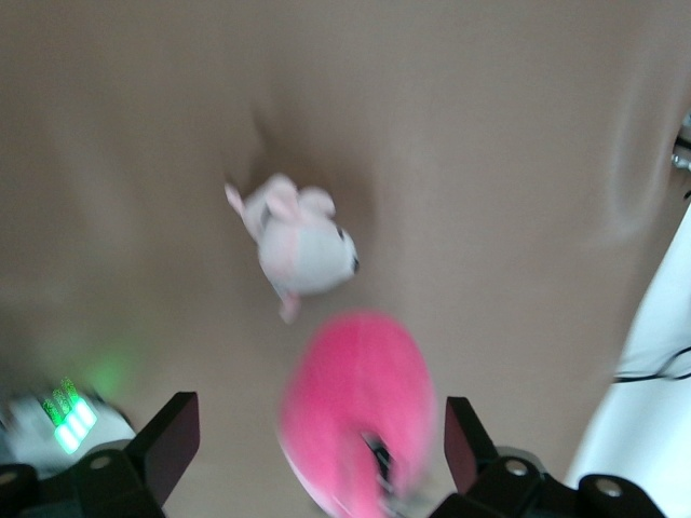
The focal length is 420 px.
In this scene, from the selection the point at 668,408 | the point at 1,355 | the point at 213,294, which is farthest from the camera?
the point at 668,408

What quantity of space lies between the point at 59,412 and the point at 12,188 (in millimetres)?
428

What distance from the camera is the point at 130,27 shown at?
437 mm

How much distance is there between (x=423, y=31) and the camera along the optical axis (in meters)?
0.441

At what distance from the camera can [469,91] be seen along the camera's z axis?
1.578ft

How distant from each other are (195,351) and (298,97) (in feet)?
1.504

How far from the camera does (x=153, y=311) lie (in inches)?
26.08

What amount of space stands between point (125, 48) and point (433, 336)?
57.6 cm

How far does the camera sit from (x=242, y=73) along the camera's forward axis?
0.462m

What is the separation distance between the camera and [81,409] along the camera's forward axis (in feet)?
2.483

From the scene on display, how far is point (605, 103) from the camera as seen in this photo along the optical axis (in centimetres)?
49.2

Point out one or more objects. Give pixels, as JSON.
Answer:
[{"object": "blurred pink toy", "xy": [355, 417]}]

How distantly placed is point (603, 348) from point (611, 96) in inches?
17.27

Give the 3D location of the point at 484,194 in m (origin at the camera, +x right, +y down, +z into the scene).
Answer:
(0.183, -0.093, 0.565)

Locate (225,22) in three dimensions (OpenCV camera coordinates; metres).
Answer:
(-0.129, -0.253, 0.434)

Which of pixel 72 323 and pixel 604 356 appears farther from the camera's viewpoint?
pixel 604 356

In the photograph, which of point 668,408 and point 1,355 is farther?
point 668,408

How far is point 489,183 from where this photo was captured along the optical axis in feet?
1.821
